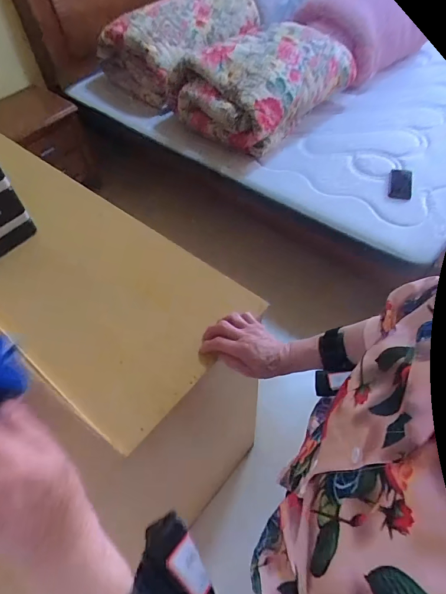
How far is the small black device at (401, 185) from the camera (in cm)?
137.2
